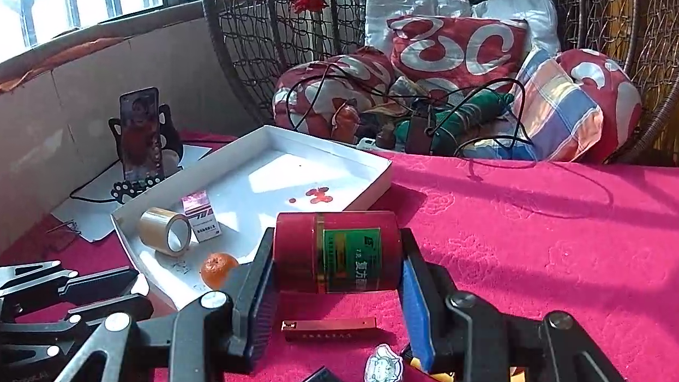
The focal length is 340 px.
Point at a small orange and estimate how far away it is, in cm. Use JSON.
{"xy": [215, 268], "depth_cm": 29.8}
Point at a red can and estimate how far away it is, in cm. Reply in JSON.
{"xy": [324, 252], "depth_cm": 10.0}
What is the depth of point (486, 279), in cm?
27.9
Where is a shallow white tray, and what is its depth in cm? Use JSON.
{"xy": [252, 179], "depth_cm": 49.2}
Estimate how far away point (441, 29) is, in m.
0.826
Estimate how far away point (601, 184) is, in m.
0.354
